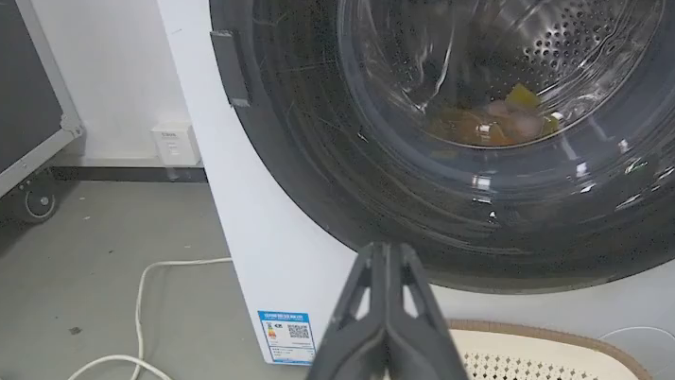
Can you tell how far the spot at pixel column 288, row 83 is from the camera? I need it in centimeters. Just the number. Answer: 40.7
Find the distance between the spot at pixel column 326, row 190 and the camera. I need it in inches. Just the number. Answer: 17.5
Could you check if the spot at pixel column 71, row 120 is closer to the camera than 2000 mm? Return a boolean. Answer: True
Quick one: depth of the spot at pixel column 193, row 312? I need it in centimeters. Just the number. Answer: 82.9
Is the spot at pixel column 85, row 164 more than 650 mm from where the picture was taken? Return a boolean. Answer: True
